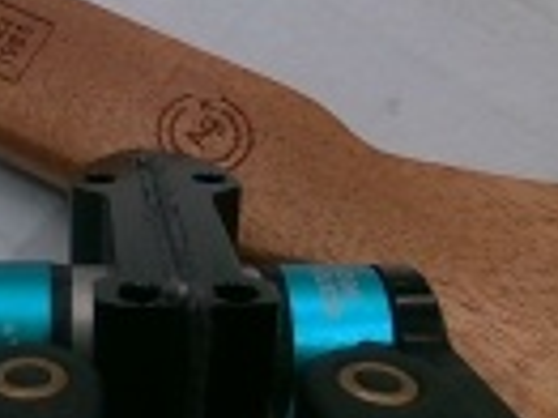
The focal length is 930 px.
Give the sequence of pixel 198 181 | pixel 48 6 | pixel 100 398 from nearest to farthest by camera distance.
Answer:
pixel 100 398 → pixel 198 181 → pixel 48 6

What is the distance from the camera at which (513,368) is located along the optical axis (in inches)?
3.96

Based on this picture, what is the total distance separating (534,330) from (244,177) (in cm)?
3.3

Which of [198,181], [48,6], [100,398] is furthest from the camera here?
[48,6]

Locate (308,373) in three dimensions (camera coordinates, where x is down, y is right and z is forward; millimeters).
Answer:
(11, 2, 66)

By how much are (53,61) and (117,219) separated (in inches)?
1.36

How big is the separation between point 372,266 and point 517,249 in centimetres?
3.2

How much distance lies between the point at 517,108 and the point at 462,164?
0.043 feet

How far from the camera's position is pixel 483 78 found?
5.50 inches

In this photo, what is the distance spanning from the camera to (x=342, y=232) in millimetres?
104

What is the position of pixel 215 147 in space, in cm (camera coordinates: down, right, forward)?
(-0.7, -0.7, 10.6)

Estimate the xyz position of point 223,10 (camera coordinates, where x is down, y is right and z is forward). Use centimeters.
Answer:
(-2.9, -0.8, 13.6)

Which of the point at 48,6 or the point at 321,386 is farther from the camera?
the point at 48,6

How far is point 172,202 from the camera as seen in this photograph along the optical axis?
8.7 cm

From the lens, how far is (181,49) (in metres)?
0.112

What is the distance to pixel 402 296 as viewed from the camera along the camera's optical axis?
8.0cm

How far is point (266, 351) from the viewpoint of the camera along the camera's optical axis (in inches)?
2.88

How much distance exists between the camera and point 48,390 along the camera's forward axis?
6.2 centimetres

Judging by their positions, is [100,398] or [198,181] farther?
[198,181]

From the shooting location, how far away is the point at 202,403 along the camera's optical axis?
2.86 inches

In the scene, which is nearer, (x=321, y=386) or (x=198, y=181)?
(x=321, y=386)
